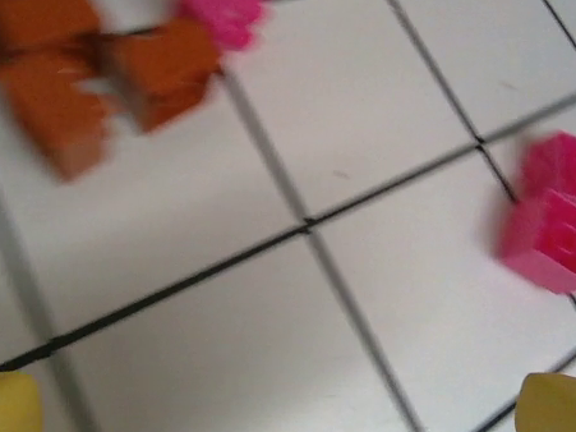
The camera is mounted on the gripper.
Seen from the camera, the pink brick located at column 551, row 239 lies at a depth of 0.202 m.
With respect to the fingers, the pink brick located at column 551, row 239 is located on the right.
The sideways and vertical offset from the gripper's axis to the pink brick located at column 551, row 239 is 0.111 m right and 0.027 m down.
